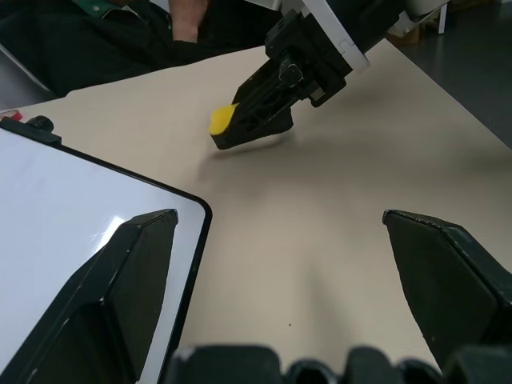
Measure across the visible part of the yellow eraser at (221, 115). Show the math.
Actual size ≈ 2.9 cm
Endpoints: (213, 135), (226, 105)
Size in the image = √((226 − 213)² + (135 − 105)²) = 33 px
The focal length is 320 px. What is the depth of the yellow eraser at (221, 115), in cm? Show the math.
Distance from the camera = focal length × actual size ÷ size in the image = 320 × 2.9 ÷ 33 = 28.1 cm
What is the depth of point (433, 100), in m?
0.307
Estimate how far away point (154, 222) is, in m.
0.084
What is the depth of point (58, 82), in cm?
73.4
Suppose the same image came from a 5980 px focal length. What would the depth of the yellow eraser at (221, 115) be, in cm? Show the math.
Distance from the camera = focal length × actual size ÷ size in the image = 5980 × 2.9 ÷ 33 = 525.5 cm
